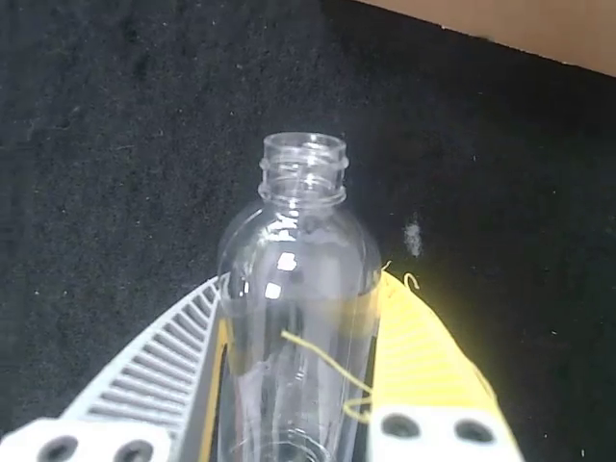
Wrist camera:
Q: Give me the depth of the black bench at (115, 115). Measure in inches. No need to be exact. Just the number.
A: 7
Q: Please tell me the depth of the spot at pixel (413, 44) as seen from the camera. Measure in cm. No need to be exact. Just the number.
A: 17
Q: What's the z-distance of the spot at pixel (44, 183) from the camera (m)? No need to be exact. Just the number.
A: 0.17
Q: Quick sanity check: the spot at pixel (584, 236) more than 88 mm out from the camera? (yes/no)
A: yes
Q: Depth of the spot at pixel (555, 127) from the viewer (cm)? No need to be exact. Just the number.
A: 17
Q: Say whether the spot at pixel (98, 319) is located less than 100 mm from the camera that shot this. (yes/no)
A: no
